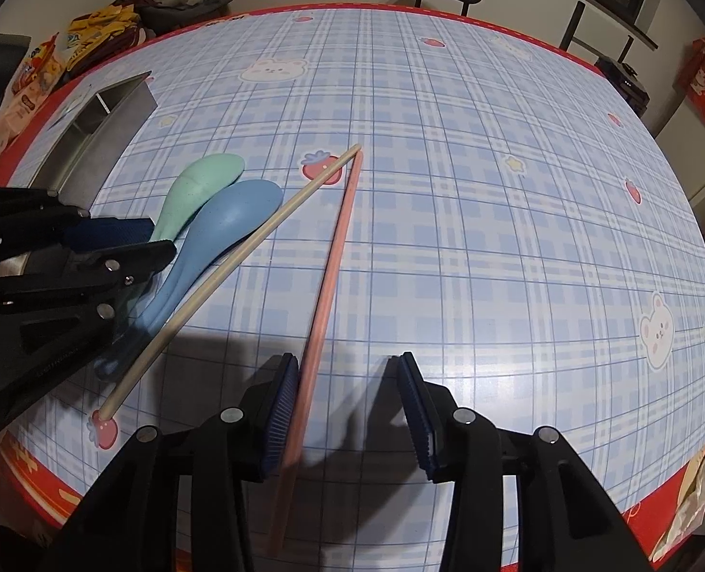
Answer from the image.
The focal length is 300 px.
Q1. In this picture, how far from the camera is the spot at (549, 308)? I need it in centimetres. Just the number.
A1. 14

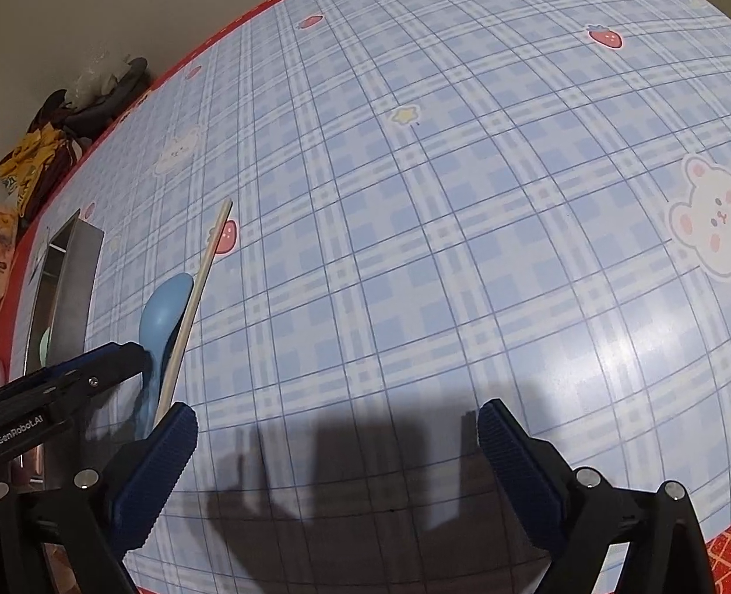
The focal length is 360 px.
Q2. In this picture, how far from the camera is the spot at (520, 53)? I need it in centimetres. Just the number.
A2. 17

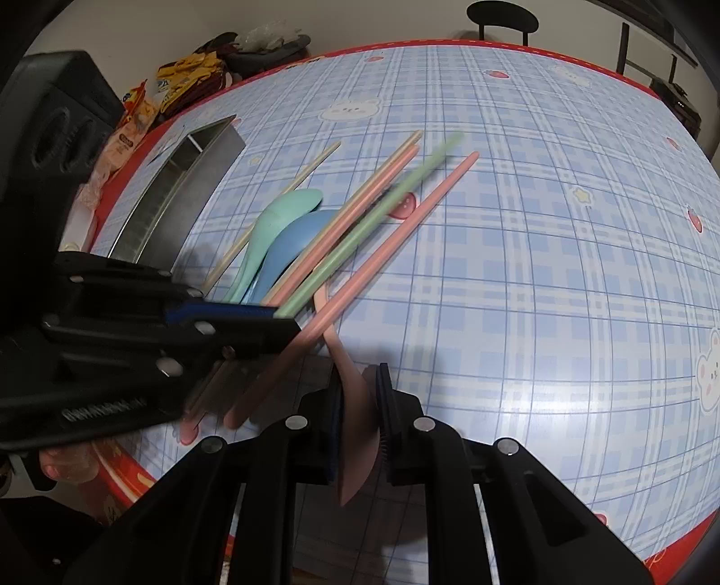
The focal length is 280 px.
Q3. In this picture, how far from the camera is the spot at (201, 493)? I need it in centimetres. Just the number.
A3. 5

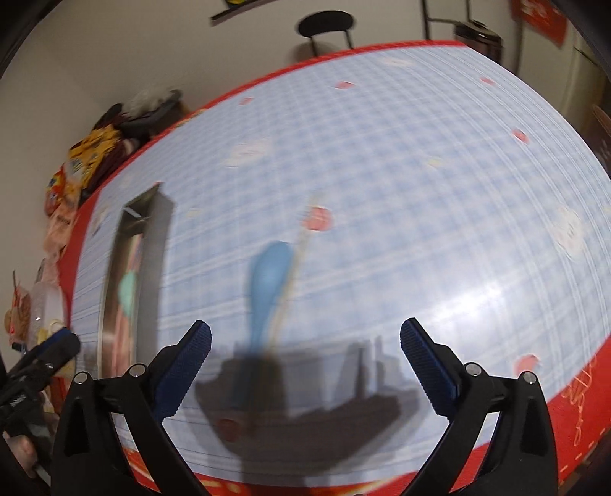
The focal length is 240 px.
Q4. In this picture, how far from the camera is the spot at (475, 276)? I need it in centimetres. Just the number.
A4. 15

